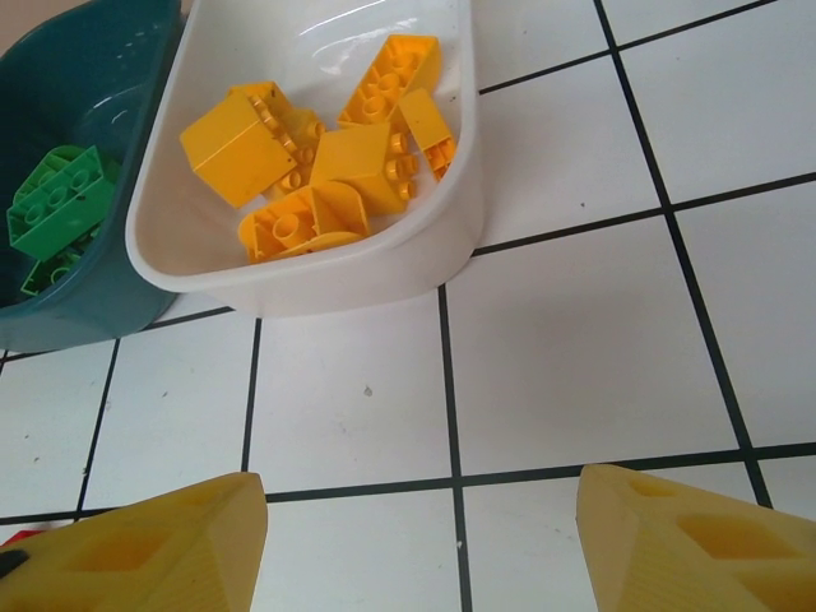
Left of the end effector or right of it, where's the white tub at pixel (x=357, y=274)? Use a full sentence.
In the photo, the white tub at pixel (x=357, y=274) is found to the left of the gripper.
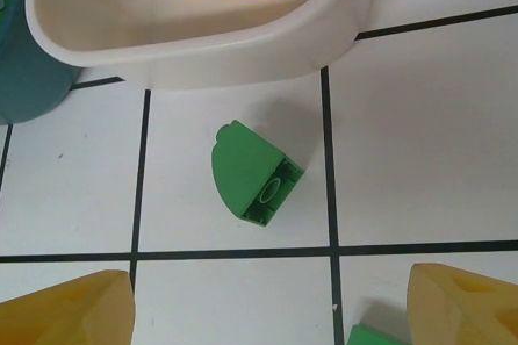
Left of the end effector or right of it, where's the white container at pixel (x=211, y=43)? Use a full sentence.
In the photo, the white container at pixel (x=211, y=43) is found to the left of the gripper.
